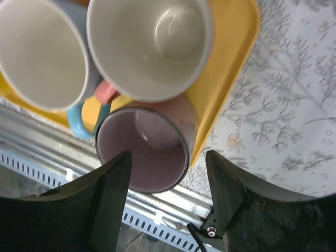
the mauve cup at <141, 152> forward offset from the fingertips along the gripper's pointing direction: 5 cm
gripper lateral delta to the mauve cup at <141, 152>: 3 cm left
